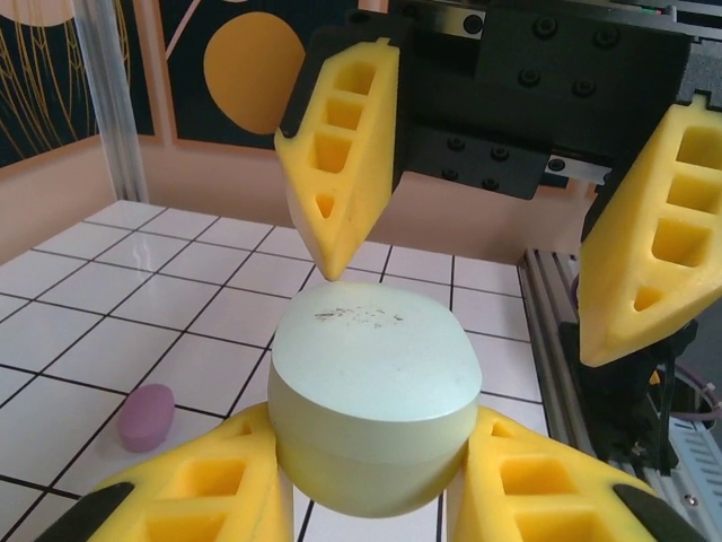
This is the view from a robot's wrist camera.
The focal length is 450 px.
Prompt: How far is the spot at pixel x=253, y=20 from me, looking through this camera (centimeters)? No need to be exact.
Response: roughly 66 centimeters

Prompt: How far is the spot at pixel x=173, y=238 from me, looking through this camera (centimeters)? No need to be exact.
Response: roughly 69 centimeters

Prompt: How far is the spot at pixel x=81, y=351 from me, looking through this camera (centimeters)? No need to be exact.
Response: roughly 47 centimeters

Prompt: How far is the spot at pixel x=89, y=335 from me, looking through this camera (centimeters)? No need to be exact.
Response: roughly 49 centimeters

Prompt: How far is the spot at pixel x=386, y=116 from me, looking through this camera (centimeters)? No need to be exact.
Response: roughly 13 centimeters

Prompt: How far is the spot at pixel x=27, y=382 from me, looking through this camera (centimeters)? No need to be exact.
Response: roughly 43 centimeters

